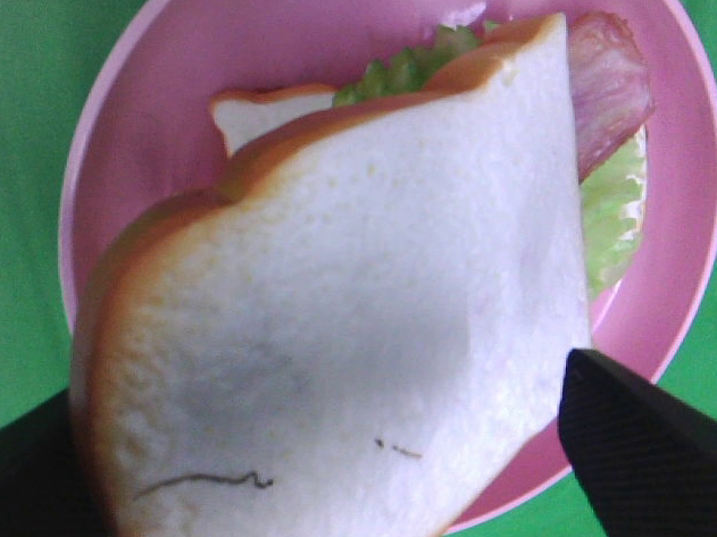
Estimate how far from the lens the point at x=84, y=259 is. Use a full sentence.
The distance from the camera to the point at x=84, y=259 is 14.3 centimetres.

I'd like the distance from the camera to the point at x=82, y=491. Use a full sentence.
Along the camera's viewing axis, the point at x=82, y=491 is 9.3 centimetres out.

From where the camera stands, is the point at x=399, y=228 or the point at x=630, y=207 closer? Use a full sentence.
Of the point at x=399, y=228 and the point at x=630, y=207, the shallower in depth is the point at x=399, y=228.

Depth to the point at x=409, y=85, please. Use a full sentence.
The point at x=409, y=85 is at a depth of 14.8 centimetres.

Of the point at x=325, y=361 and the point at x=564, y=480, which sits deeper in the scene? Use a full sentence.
Looking at the point at x=325, y=361 and the point at x=564, y=480, the one further back is the point at x=564, y=480.

